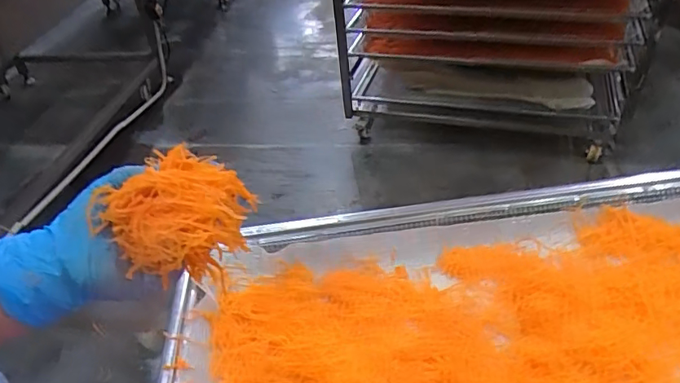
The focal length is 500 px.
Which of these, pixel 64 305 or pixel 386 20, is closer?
pixel 64 305

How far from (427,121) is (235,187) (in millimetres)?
1679

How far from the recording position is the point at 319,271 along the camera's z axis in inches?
24.64

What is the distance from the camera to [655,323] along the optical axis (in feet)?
1.801

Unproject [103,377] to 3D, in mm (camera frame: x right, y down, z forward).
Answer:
(-617, 487, 1311)

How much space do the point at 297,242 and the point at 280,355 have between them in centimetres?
14.3

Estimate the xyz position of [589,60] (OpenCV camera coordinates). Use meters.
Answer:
(0.945, -0.495, 1.895)

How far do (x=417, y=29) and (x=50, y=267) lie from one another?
1.560 m

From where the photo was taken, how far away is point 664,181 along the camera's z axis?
0.653 meters

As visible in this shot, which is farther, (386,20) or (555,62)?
(555,62)

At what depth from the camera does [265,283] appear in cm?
61.5

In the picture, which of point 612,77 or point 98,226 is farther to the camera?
point 612,77

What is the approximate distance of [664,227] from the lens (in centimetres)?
63.5

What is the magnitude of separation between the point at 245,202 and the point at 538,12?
167.2 centimetres

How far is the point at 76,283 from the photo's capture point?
35.3 centimetres

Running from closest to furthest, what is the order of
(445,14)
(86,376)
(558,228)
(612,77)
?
(558,228), (86,376), (445,14), (612,77)

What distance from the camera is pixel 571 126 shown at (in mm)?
2002

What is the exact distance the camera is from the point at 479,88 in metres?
1.850

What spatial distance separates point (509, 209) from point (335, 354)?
0.953 ft

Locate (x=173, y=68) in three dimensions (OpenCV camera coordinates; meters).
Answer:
(-0.896, -0.659, 2.694)

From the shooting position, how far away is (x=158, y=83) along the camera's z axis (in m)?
2.367

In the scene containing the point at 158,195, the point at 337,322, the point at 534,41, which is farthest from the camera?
the point at 534,41

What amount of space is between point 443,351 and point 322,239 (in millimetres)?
196
